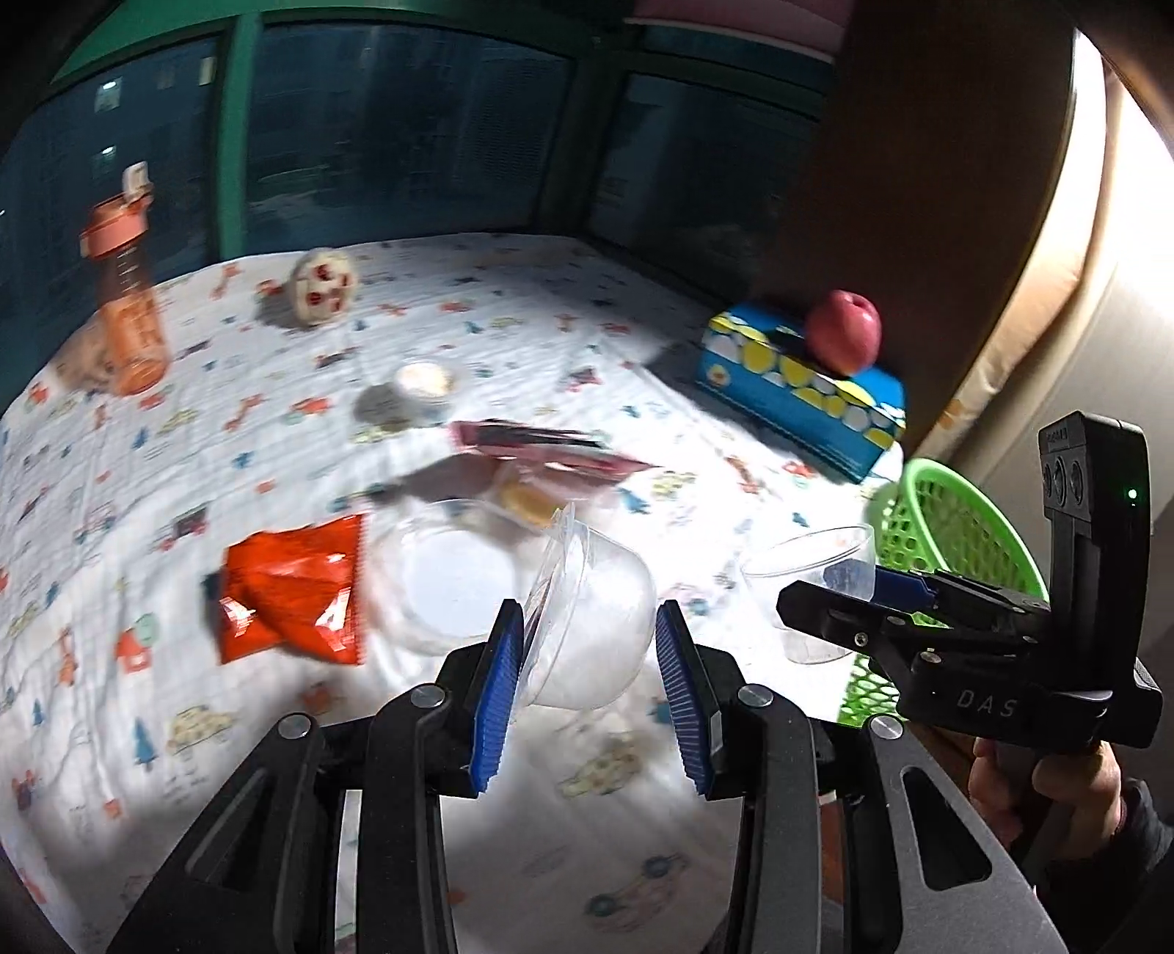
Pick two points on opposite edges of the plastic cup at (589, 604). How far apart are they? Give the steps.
Real size: about 5.1 cm
Opposite edges: (581, 710), (596, 531)
Apparent size = sqrt((596 - 581)^2 + (710 - 531)^2) = 180 px
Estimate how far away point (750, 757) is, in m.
0.063
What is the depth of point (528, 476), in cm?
27.6
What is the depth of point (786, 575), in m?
0.169
